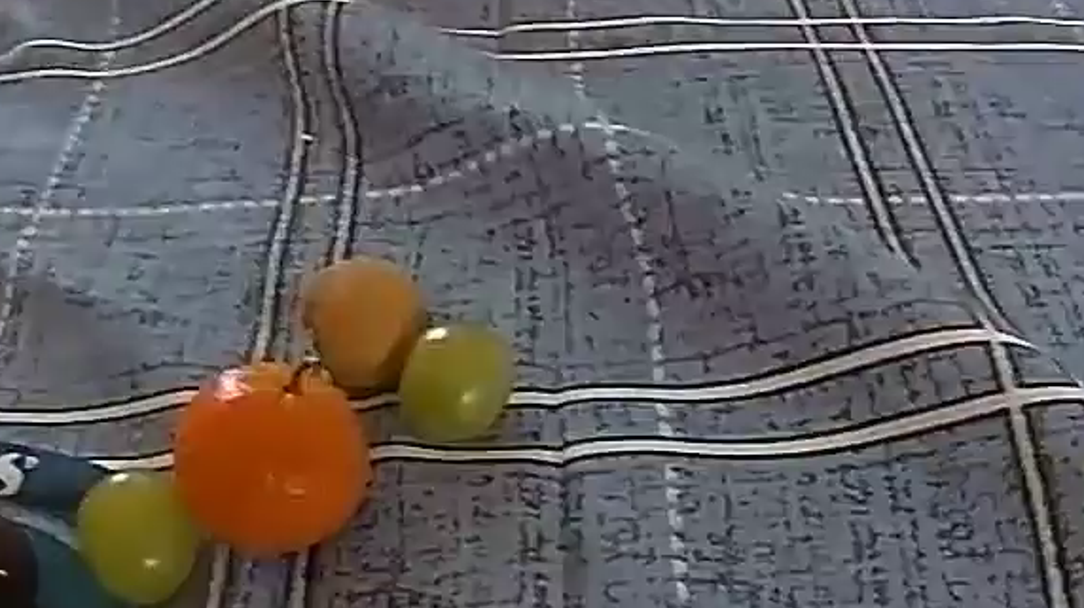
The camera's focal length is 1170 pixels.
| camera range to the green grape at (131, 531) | 212 millimeters |
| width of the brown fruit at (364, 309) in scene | 24 millimeters |
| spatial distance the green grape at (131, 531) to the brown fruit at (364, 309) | 65 millimeters |
